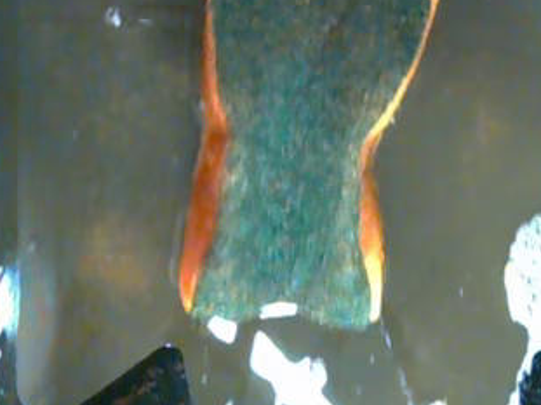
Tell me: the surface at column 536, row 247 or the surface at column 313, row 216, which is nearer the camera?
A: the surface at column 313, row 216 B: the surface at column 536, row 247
A: the surface at column 313, row 216

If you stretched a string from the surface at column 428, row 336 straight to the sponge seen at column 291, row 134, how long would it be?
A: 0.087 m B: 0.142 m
A: 0.087 m

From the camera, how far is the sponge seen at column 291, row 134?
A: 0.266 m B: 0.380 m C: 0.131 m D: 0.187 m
C: 0.131 m

